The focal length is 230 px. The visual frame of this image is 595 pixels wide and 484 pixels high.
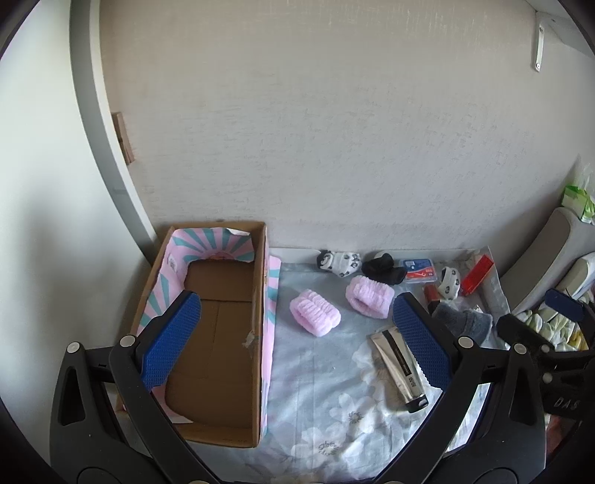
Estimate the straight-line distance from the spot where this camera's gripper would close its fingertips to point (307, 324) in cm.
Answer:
23.4

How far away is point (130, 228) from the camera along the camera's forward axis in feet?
0.968

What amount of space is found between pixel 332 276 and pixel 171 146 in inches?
13.82

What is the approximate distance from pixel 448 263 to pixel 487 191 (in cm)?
19.7

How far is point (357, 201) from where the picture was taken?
1.105 feet

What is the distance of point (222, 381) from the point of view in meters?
0.274

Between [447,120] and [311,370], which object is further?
[311,370]

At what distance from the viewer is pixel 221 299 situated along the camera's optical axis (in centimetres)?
36.9

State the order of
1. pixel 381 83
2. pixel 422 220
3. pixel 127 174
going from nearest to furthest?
pixel 381 83 → pixel 127 174 → pixel 422 220

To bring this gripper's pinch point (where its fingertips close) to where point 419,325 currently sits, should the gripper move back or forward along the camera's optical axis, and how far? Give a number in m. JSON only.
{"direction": "back", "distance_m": 0.055}

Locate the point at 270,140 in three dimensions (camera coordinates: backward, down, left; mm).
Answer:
(-278, -125, 33)

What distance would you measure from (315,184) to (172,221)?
0.261 metres

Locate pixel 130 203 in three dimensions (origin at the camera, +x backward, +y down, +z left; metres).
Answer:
(-0.281, -0.051, 0.253)

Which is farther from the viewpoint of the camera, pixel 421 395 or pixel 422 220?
pixel 422 220

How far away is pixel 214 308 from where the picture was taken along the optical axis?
35.8 centimetres

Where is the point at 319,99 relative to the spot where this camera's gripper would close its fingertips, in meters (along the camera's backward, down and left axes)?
(-0.102, -0.194, -0.028)

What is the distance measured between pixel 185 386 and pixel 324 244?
33.8 centimetres

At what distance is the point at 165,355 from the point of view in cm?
6.8

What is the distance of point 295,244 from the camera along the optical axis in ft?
1.365

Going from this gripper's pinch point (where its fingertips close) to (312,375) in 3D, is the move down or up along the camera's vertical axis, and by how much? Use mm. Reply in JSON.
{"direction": "down", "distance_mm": 169}

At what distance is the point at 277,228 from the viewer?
1.278 ft

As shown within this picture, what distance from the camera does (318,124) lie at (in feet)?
0.846

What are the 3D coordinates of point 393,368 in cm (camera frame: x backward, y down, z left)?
(-28.8, 20.4, -15.0)

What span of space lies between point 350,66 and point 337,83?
0.027 meters

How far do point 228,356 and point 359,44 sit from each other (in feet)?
1.452

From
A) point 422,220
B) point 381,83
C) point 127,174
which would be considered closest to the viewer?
point 381,83

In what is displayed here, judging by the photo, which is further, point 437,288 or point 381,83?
point 437,288
